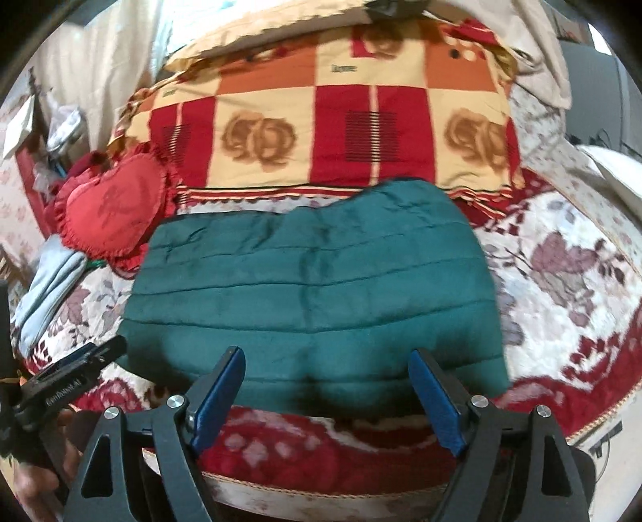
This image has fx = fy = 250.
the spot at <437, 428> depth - 74 mm
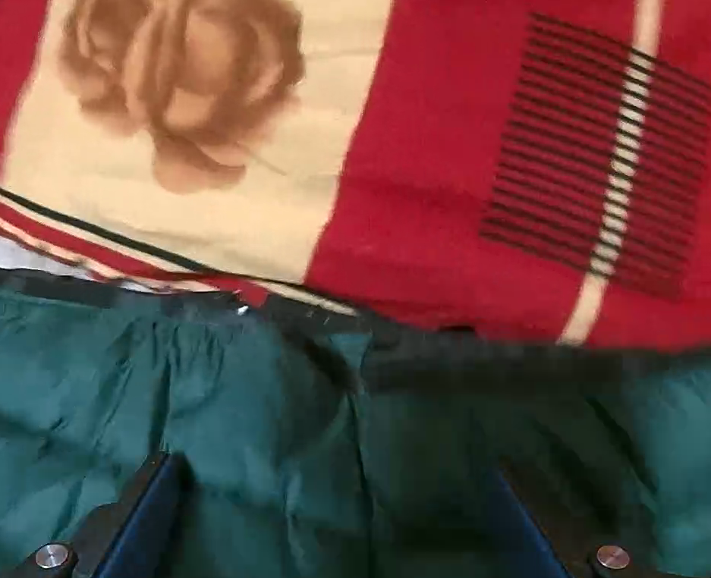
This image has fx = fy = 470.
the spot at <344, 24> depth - 226 mm
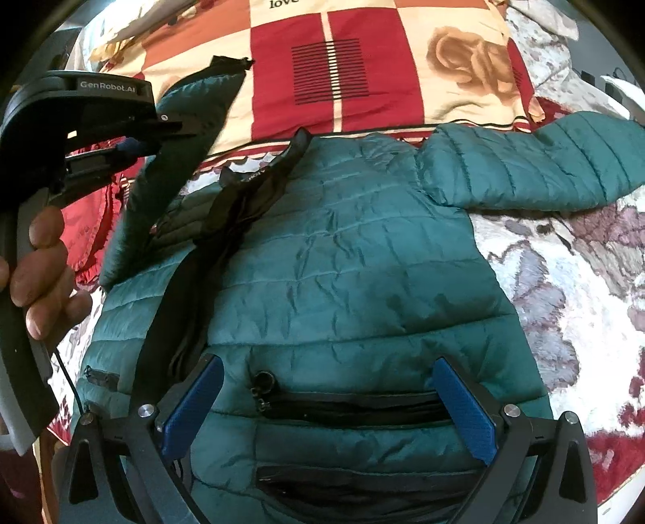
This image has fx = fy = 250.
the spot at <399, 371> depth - 112 mm
